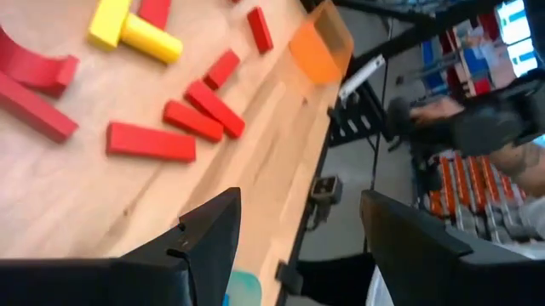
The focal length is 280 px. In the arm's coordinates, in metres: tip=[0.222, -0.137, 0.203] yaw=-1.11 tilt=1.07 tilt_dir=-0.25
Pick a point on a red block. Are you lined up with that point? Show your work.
Red block: pixel (137, 140)
Where the gripper would land, going straight down: (99, 235)
Error right in the picture ≈ 0.011 m
Error up in the picture ≈ 0.089 m
Picture right, in the arm's axes = (cos(yaw), sin(yaw)) = (cos(-1.11), sin(-1.11)) = (0.445, -0.896)
Picture up, in the arm's axes = (-sin(yaw), cos(yaw)) = (0.896, 0.445)
Move = error right × picture right + error up × picture up = 0.011 × (0.445, -0.896) + 0.089 × (0.896, 0.445) = (0.085, 0.030) m
Goal = tip + move = (0.222, -0.137) + (0.085, 0.030) = (0.307, -0.107) m
Distance to move = √(0.085² + 0.030²) = 0.090 m
Lined up (within 0.02 m)? 0.090 ≥ 0.02, so no
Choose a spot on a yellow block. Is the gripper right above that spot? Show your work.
Yellow block: pixel (146, 37)
Where the gripper would land, going straight down: (99, 235)
Error right in the picture ≈ -0.005 m, ignoring height (the point only appears right of the landing spot because of the viewpoint)
Error up in the picture ≈ 0.204 m
Picture right, in the arm's axes = (cos(yaw), sin(yaw)) = (cos(-1.11), sin(-1.11)) = (0.445, -0.896)
Picture up, in the arm's axes = (-sin(yaw), cos(yaw)) = (0.896, 0.445)
Move = error right × picture right + error up × picture up = -0.005 × (0.445, -0.896) + 0.204 × (0.896, 0.445) = (0.181, 0.095) m
Goal = tip + move = (0.222, -0.137) + (0.181, 0.095) = (0.403, -0.042) m
Distance to move = √(0.181² + 0.095²) = 0.204 m
Lined up (within 0.02 m)? 0.204 ≥ 0.02, so no
